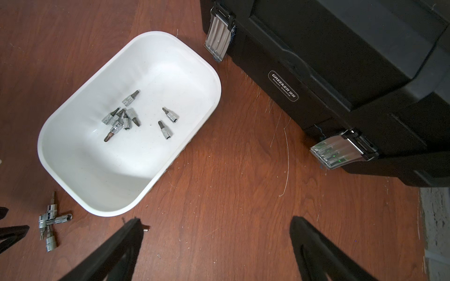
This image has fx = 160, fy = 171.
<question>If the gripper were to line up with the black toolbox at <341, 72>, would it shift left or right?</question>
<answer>right</answer>
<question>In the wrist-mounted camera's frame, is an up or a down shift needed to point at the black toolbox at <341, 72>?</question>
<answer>up</answer>
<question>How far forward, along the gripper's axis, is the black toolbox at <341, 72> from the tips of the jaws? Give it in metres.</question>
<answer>about 0.119 meters</answer>
